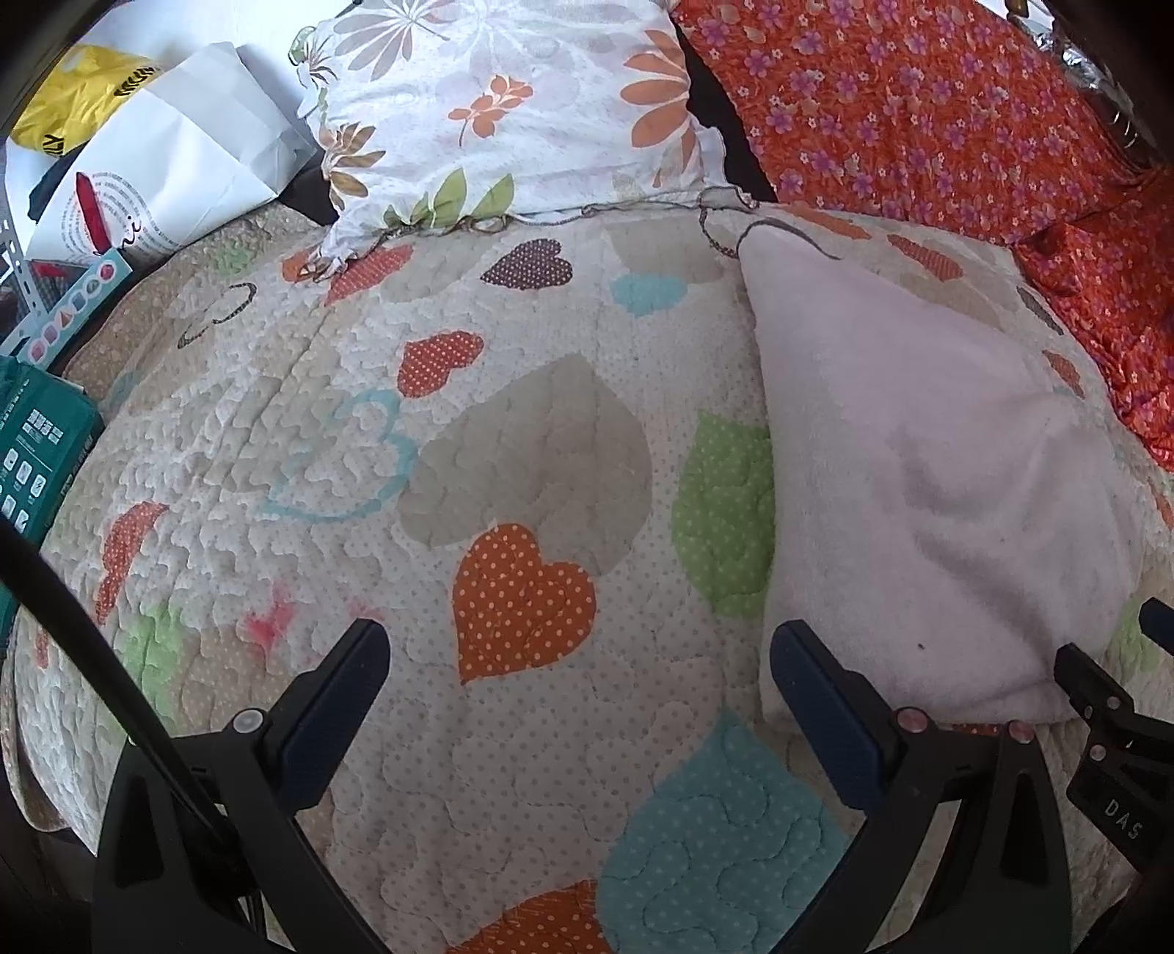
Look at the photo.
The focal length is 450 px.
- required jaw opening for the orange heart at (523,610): 53 mm
